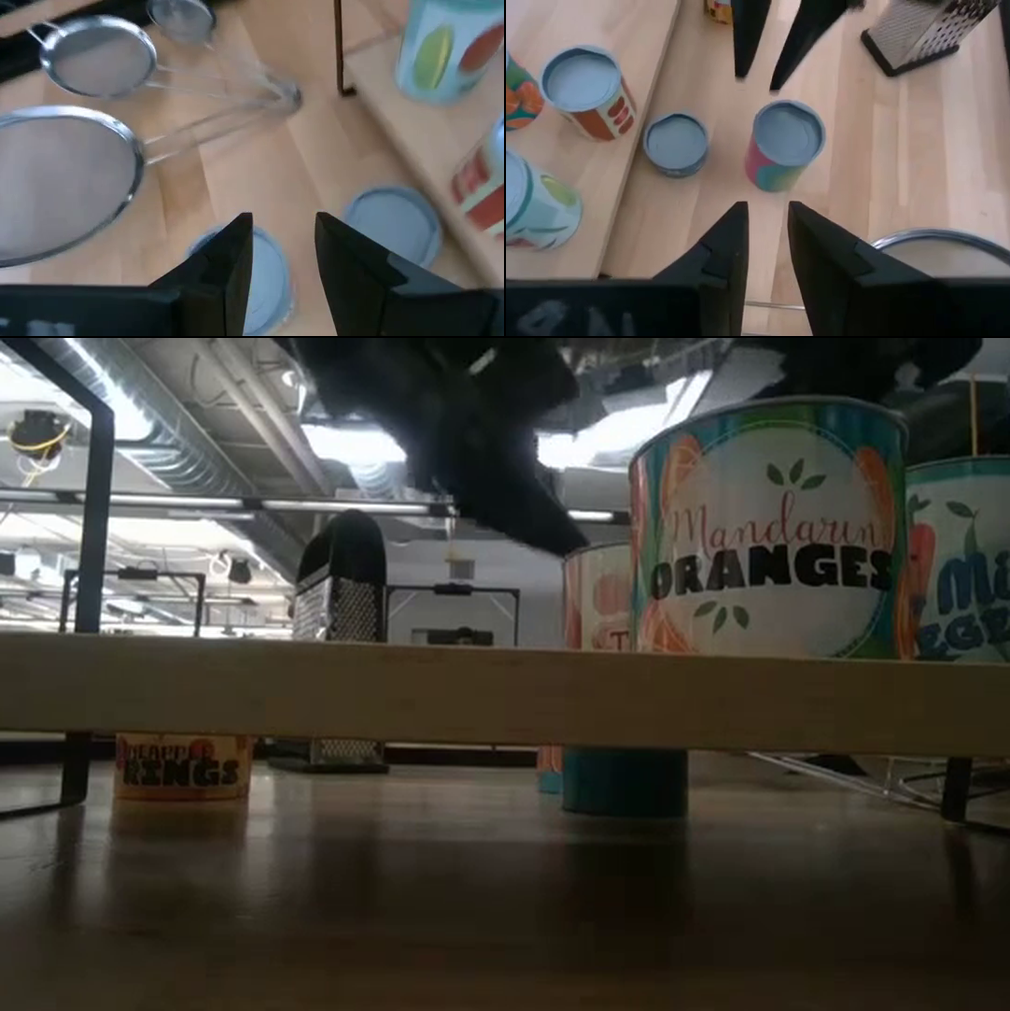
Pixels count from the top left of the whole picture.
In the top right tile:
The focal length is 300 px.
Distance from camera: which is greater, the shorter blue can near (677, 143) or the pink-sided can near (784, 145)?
The shorter blue can.
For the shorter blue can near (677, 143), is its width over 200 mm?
No.
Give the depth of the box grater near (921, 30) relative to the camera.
Around 343 mm.
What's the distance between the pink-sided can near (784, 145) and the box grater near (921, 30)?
Around 250 mm.
